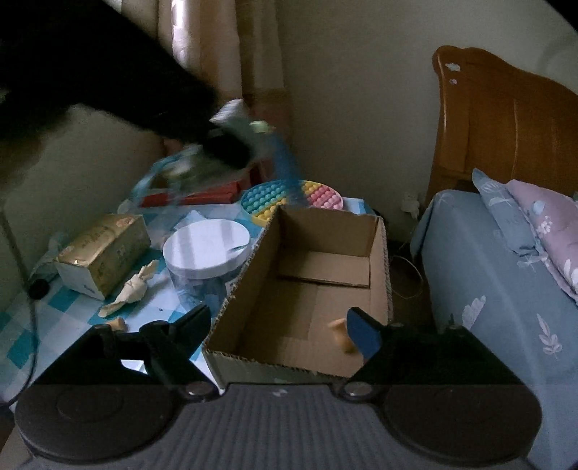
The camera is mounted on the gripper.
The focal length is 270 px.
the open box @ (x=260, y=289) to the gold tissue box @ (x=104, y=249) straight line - 0.21m
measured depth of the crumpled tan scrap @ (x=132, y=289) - 0.28m
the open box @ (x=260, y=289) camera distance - 0.30m
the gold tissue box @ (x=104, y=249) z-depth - 0.29m
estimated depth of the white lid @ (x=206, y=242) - 0.28m
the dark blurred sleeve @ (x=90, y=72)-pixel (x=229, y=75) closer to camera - The dark blurred sleeve @ (x=90, y=72)
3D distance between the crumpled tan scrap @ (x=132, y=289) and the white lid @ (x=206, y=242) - 0.11m
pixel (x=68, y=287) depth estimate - 0.30m
